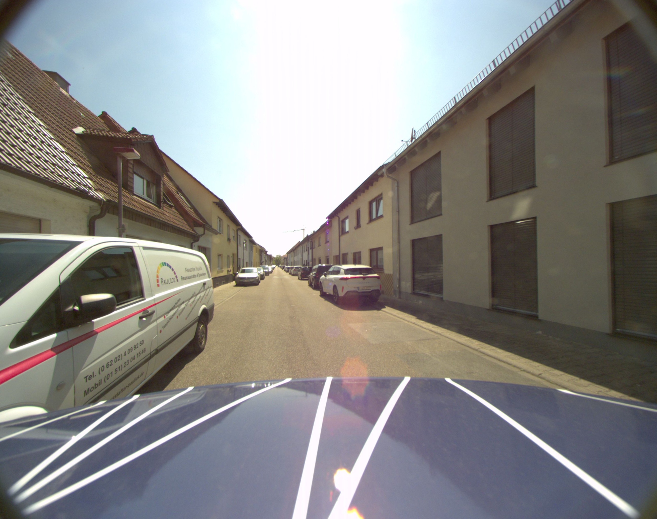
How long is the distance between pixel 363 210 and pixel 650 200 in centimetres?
1183

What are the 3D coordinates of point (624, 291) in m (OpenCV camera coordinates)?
(4.88, 0.48, 3.83)

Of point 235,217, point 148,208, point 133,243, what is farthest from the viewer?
point 235,217

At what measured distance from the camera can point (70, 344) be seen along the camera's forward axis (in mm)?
1585

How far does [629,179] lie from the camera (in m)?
3.63

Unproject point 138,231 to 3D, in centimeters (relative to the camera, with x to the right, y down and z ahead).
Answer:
(-621, -100, 747)

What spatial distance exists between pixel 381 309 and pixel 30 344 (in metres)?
8.31

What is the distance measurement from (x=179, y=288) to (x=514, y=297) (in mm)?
7030

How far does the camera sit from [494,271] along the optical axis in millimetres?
6024

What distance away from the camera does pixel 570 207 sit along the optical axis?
4381 mm

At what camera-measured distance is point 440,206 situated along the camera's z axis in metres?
7.98

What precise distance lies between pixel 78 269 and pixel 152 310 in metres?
0.95

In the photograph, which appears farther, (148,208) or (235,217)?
(235,217)

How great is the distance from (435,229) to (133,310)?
27.0 feet

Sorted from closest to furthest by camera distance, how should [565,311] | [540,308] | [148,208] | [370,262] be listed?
[565,311] < [540,308] < [148,208] < [370,262]

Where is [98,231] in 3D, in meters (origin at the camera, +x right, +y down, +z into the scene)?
(-5.83, -0.78, 5.82)

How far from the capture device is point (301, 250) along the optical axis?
53.9 m

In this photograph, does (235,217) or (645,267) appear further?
(235,217)

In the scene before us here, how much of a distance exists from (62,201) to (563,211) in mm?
9865

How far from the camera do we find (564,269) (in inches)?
177

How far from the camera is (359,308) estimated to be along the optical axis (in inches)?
353

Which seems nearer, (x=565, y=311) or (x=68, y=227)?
(x=565, y=311)

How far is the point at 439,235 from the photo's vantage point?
7880mm
